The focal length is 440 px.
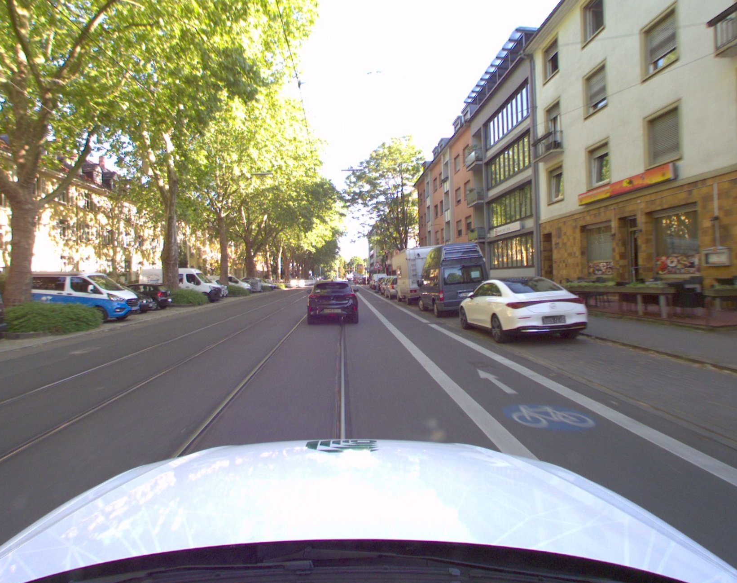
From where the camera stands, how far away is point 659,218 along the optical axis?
16.1 m

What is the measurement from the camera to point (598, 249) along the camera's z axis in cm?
1950

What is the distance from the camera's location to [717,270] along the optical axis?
13303 mm

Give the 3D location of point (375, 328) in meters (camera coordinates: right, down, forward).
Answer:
(0.15, 1.05, 12.97)

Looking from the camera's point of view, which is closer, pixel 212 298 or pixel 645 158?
pixel 645 158

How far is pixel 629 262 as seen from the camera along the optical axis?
17497 mm

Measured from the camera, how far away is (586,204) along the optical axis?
64.7 feet

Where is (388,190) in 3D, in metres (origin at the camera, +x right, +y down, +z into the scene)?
(2.13, -11.90, 51.78)

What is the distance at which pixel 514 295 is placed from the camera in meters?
9.66

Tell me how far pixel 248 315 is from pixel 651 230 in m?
15.5

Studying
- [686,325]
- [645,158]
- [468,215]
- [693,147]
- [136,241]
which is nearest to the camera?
[686,325]

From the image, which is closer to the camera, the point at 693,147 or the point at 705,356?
the point at 705,356

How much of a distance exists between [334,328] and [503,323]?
517cm

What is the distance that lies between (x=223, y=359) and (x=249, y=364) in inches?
33.2

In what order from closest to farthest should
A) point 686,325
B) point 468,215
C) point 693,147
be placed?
1. point 686,325
2. point 693,147
3. point 468,215

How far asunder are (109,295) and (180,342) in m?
7.97

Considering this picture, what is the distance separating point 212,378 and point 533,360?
17.8 feet

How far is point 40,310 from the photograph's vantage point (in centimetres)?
1322

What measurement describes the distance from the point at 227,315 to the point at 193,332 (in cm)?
540

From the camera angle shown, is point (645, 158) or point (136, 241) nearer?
point (645, 158)

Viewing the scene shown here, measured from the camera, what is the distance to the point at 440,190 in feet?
152

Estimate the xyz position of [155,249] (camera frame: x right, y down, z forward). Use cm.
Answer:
(-2626, -506, 5120)

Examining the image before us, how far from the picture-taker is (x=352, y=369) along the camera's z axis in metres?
7.18
